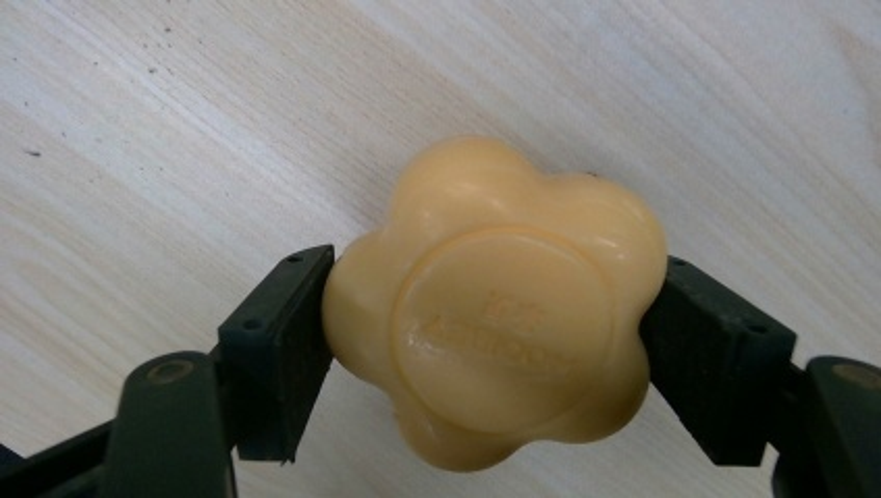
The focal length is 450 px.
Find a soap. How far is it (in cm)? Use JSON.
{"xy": [491, 295], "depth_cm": 7.1}
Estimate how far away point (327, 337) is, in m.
0.086
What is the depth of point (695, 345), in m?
0.074
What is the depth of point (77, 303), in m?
0.144
